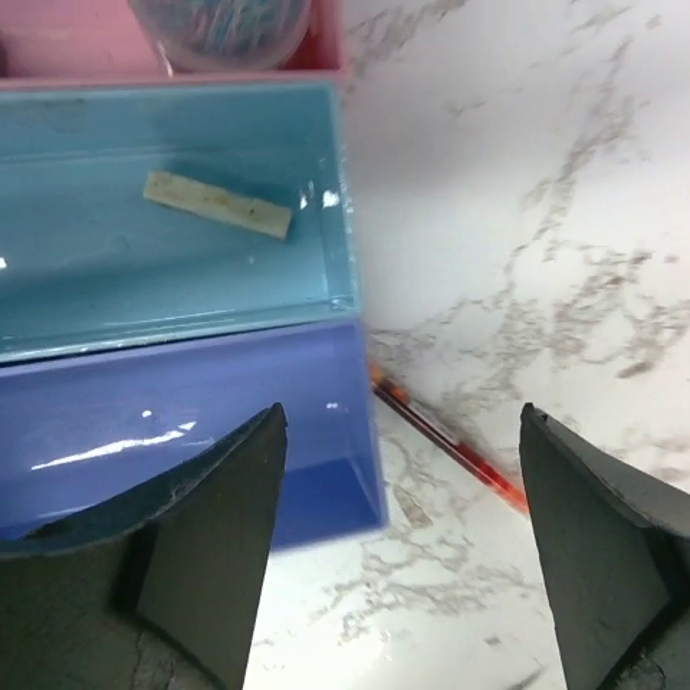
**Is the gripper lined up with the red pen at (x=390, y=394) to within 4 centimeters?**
No.

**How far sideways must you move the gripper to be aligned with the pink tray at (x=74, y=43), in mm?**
It's 128 millimeters to the left.

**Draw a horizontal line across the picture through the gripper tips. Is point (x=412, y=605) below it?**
Yes.

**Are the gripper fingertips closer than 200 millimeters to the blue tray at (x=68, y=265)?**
Yes.

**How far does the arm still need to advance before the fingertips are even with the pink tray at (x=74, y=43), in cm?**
About 15.2 centimeters along the axis.

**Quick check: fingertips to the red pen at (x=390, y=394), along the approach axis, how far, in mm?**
Around 71 millimeters to go.

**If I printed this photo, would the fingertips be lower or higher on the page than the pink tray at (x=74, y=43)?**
The fingertips are lower in the photo.

